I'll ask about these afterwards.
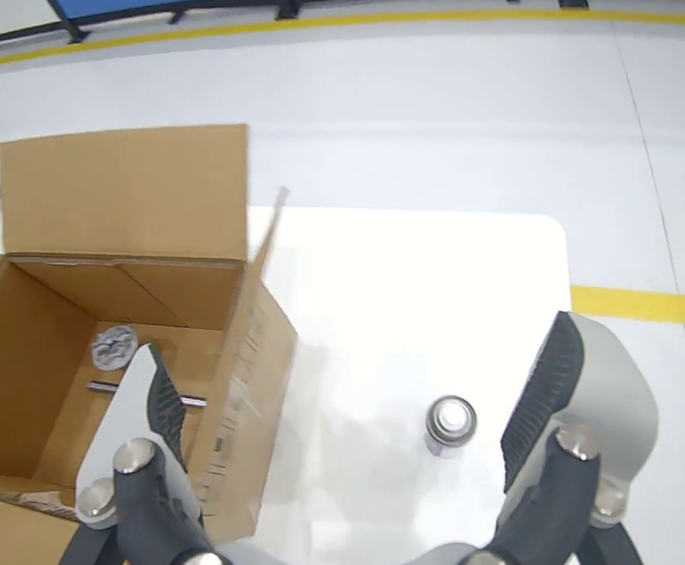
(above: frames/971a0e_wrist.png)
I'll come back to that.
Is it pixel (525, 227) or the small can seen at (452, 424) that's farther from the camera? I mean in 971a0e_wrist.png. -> pixel (525, 227)
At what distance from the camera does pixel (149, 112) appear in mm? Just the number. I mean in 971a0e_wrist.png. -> 1903
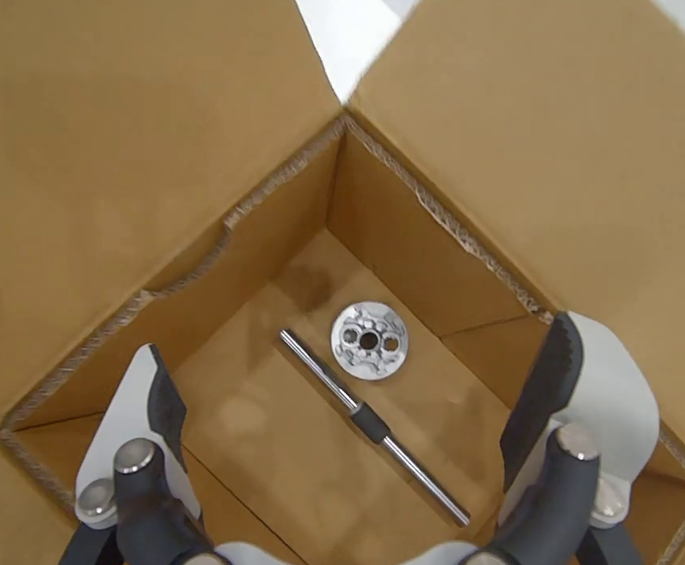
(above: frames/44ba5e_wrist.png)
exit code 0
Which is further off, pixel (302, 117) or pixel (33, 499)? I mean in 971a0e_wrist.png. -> pixel (302, 117)
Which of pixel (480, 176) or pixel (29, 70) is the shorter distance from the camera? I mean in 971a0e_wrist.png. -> pixel (480, 176)
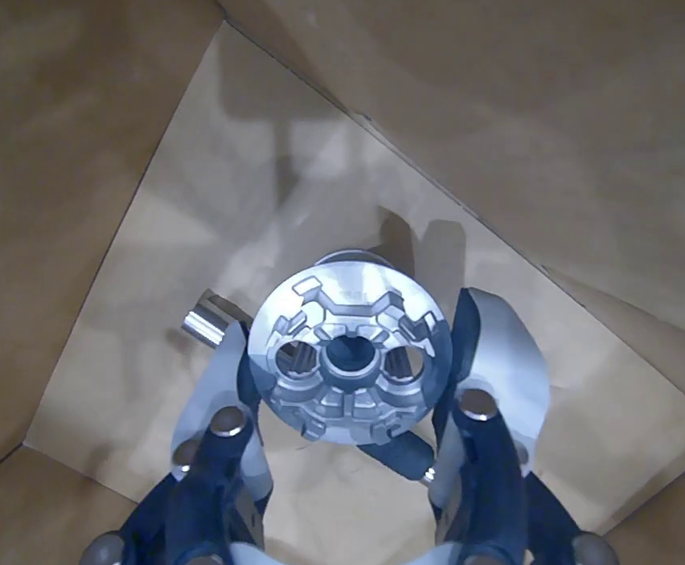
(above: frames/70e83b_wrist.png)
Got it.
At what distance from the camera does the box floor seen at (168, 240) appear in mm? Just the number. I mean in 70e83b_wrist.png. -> 163
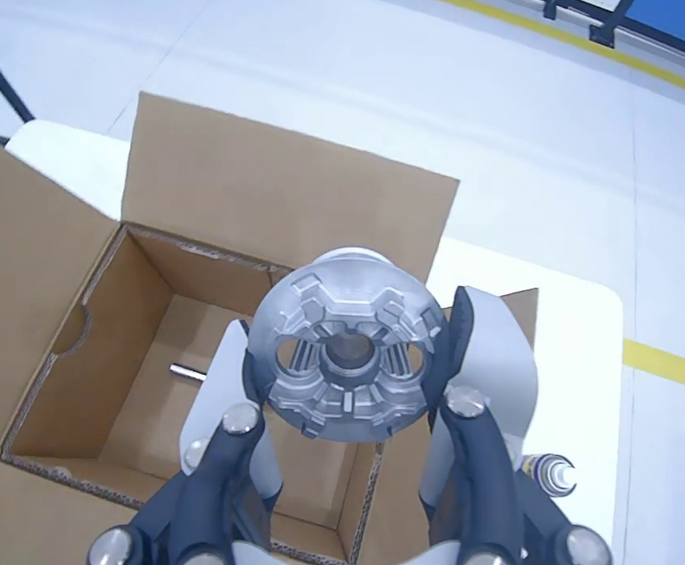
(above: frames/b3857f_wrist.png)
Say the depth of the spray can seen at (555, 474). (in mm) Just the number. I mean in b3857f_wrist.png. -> 363
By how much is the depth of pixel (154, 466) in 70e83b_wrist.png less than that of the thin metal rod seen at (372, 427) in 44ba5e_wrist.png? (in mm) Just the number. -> 114
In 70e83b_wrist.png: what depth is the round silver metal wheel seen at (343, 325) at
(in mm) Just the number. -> 103
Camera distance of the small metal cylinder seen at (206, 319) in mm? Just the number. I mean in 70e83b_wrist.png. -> 154
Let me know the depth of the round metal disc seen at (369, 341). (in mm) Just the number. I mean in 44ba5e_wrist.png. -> 301
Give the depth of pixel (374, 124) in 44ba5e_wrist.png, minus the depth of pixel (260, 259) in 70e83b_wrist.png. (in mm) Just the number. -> 50
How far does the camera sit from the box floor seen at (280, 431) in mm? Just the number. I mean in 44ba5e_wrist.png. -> 320
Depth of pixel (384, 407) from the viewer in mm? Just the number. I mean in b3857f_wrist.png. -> 113
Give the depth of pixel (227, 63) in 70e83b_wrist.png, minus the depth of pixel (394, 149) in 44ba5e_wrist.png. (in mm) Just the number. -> -72
